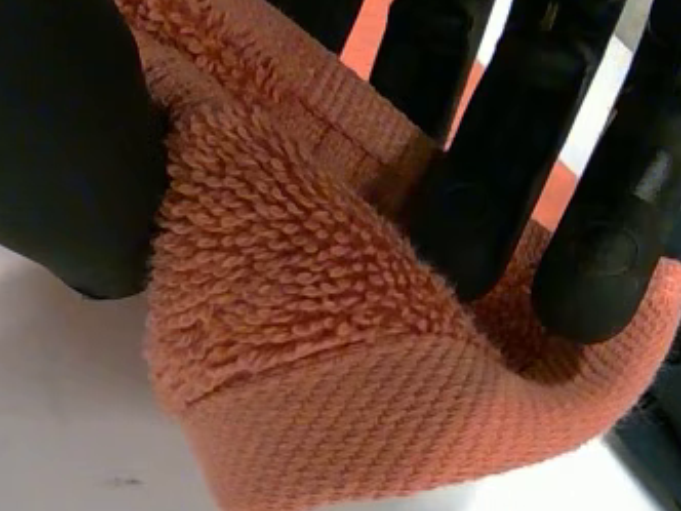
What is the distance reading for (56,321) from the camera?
16.3cm

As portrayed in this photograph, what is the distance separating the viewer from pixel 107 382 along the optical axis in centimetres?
16.1

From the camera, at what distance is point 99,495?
5.71 inches

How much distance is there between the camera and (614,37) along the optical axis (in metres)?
0.62

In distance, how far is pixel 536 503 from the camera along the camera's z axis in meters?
0.21

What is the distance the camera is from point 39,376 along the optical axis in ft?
0.51

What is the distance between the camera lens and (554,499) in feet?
0.71

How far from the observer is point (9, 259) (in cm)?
16.6
